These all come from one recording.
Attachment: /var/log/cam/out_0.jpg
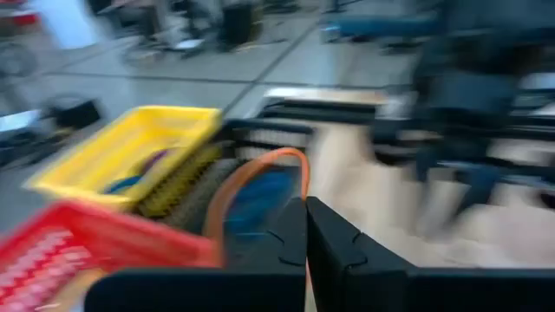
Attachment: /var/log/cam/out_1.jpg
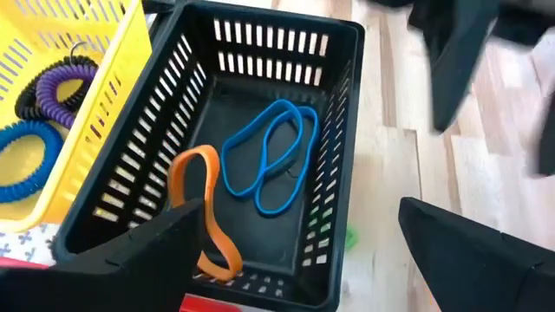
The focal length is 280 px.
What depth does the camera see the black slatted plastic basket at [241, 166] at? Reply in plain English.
The estimated depth of the black slatted plastic basket at [241, 166] from the camera is 0.19m.
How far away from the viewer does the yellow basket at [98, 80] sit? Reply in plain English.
In camera coordinates, the yellow basket at [98, 80] has a depth of 0.14m.
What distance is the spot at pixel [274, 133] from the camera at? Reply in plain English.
The camera is separated from the spot at pixel [274, 133] by 0.20m.
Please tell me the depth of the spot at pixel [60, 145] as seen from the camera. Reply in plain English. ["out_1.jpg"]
The spot at pixel [60, 145] sits 0.17m from the camera.
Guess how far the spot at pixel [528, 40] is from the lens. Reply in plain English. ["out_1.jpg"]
Along the camera's viewing axis, the spot at pixel [528, 40] is 0.15m out.
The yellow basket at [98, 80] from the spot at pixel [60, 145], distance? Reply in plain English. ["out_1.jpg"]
The 3D distance between the yellow basket at [98, 80] and the spot at pixel [60, 145] comes to 0.06m.
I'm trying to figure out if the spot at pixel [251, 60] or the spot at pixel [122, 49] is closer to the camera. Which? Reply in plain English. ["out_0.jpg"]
Measured from the camera, the closer of the spot at pixel [251, 60] and the spot at pixel [122, 49] is the spot at pixel [251, 60].
